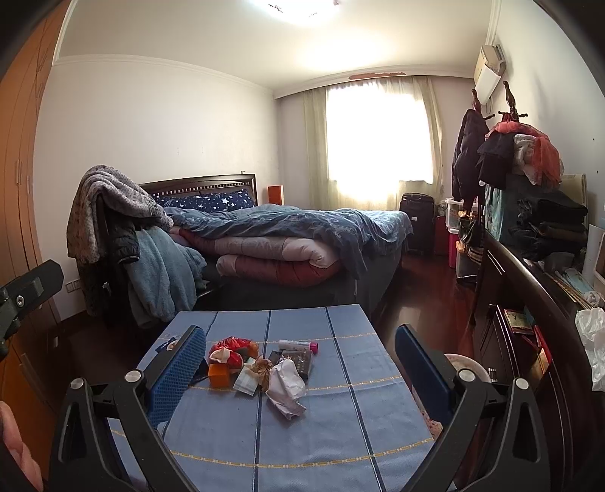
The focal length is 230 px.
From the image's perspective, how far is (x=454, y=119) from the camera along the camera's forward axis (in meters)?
2.12

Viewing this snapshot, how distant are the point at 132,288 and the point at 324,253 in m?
0.70

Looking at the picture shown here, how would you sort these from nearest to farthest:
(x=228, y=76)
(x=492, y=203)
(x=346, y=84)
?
(x=492, y=203) → (x=228, y=76) → (x=346, y=84)

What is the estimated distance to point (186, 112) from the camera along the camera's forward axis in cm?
206.5

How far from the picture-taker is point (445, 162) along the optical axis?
2.40 m

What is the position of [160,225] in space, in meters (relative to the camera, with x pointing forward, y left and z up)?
(0.901, 0.620, 0.155)

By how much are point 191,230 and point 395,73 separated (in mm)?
3237

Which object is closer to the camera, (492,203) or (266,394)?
(266,394)

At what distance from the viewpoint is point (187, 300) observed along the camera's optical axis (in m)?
0.83

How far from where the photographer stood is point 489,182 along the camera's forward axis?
0.75 meters

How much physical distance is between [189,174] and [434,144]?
308.7 cm

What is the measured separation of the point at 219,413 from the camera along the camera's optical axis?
1.063 feet

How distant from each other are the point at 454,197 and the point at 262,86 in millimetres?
3318

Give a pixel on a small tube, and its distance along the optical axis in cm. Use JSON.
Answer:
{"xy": [299, 345], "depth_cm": 48.5}

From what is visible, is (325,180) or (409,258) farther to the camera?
(325,180)

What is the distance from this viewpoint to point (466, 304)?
4.787 feet

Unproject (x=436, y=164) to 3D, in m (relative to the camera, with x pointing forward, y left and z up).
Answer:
(2.465, -1.807, 1.256)

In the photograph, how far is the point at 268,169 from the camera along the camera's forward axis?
345.7cm
